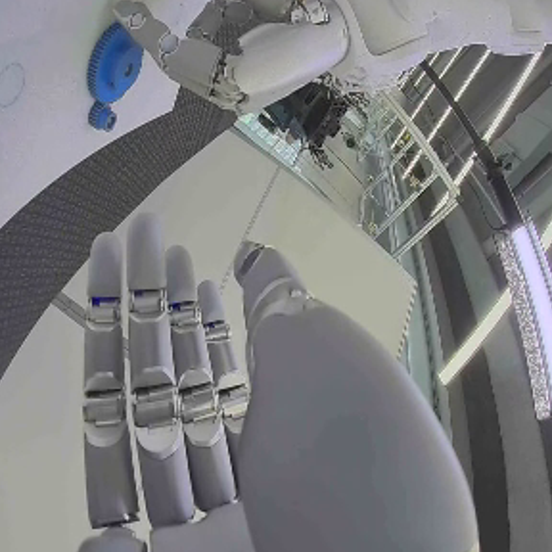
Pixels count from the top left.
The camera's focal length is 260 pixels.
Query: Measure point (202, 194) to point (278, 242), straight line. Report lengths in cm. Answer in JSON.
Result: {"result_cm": 37.4}
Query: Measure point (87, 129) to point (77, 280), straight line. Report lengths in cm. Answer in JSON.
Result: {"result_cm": 94.0}
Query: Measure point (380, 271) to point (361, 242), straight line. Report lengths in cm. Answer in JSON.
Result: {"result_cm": 14.6}
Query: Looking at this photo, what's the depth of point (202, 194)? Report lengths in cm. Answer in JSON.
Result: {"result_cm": 109.8}
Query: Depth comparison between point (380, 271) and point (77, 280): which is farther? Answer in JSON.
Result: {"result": "point (380, 271)"}
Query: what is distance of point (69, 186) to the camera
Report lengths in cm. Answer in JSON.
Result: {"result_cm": 20.0}
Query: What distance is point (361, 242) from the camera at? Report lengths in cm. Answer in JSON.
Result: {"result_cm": 116.2}
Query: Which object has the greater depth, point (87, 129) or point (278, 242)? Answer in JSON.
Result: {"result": "point (278, 242)"}
